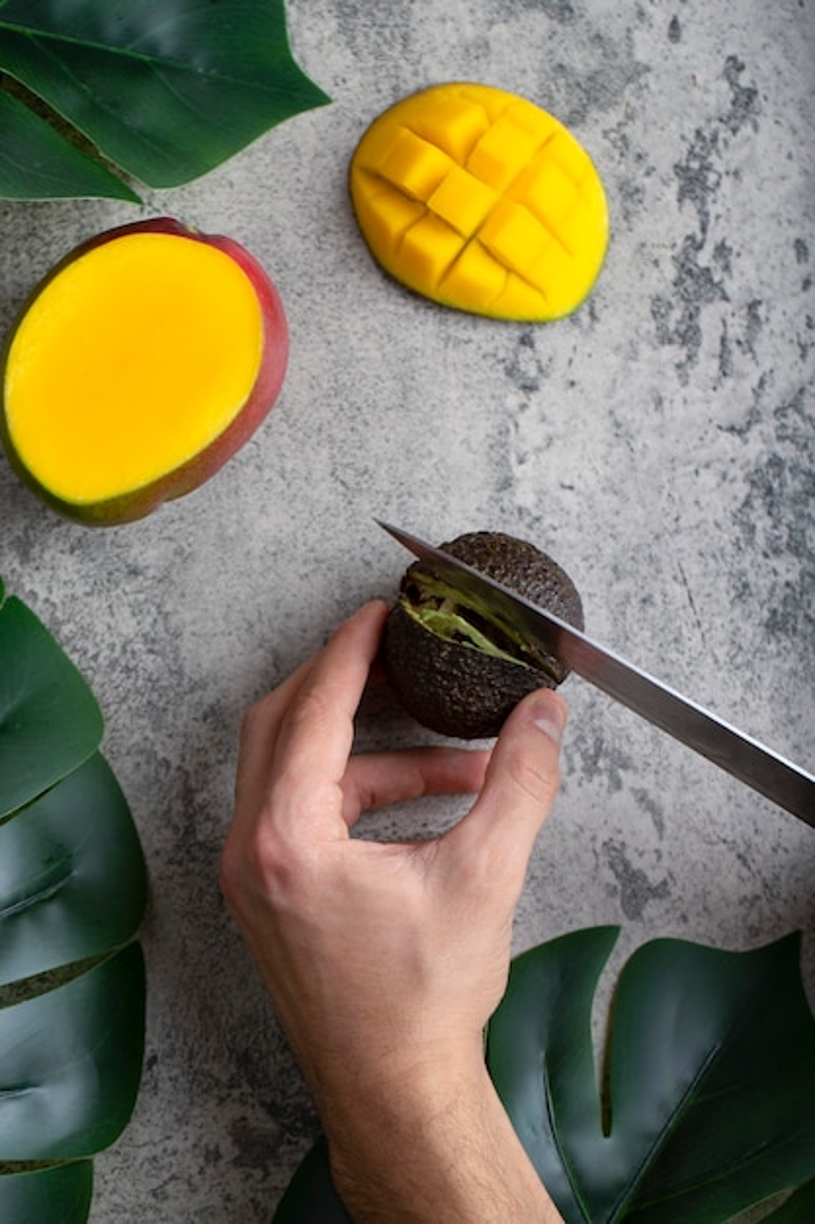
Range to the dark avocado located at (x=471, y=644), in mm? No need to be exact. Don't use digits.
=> six hundred fifty-eight millimetres
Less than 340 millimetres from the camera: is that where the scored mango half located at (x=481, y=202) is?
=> no
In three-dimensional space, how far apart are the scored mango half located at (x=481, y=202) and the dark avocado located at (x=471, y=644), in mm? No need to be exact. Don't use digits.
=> one hundred seventy-one millimetres
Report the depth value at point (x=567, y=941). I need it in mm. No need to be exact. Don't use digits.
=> seven hundred twenty-six millimetres
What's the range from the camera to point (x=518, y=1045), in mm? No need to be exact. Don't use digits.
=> seven hundred ten millimetres
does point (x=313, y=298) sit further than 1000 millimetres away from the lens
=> no
